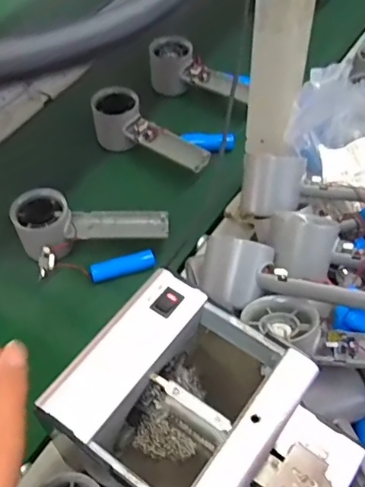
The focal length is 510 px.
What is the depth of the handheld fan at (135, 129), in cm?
61.3
